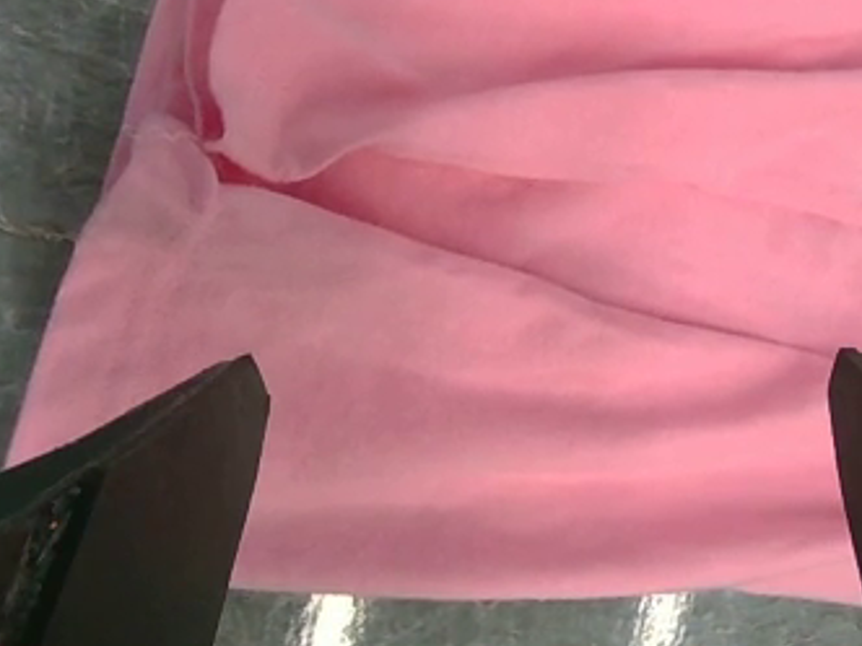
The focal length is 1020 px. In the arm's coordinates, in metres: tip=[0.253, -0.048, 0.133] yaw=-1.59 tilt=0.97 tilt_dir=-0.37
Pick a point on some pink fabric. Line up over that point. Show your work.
Pink fabric: pixel (549, 125)
Where the gripper would land: (346, 335)
Error right in the picture ≈ 0.050 m
Error up in the picture ≈ 0.053 m
Picture right, in the arm's axes = (cos(yaw), sin(yaw)) = (cos(-1.59), sin(-1.59)) = (-0.019, -1.000)
Picture up, in the arm's axes = (-sin(yaw), cos(yaw)) = (1.000, -0.019)
Move = error right × picture right + error up × picture up = 0.050 × (-0.019, -1.000) + 0.053 × (1.000, -0.019) = (0.052, -0.051) m
New position = tip + move = (0.253, -0.048) + (0.052, -0.051) = (0.305, -0.099) m
Distance to move = √(0.052² + (-0.051)²) = 0.073 m
Lined up to begin with (within 0.02 m)? 0.073 ≥ 0.02, so no
